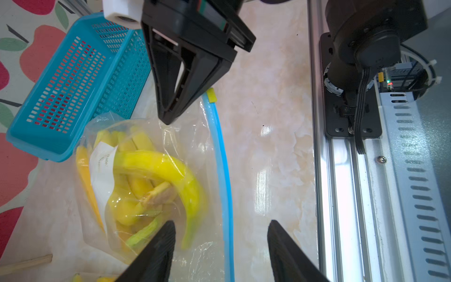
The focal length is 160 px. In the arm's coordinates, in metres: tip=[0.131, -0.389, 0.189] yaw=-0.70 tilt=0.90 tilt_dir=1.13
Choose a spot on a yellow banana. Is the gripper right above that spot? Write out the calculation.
Yellow banana: at (149, 163)
Spot straight below the gripper: (257, 214)
Gap right in the picture ≈ -0.102 m
Gap up in the picture ≈ 0.054 m
Picture right, in the arm's axes = (cos(yaw), sin(yaw)) = (cos(-0.70), sin(-0.70)) = (0.765, -0.644)
Picture up, in the arm's axes = (-sin(yaw), cos(yaw)) = (0.644, 0.765)
Move = gap right * picture right + gap up * picture up = -0.102 * (0.765, -0.644) + 0.054 * (0.644, 0.765) = (-0.043, 0.107) m
New position = tip + move = (0.131, -0.389) + (-0.043, 0.107) = (0.088, -0.282) m
Distance to move = sqrt((-0.043)^2 + 0.107^2) = 0.115 m
Lined up (within 0.02 m)? 0.115 >= 0.02, so no
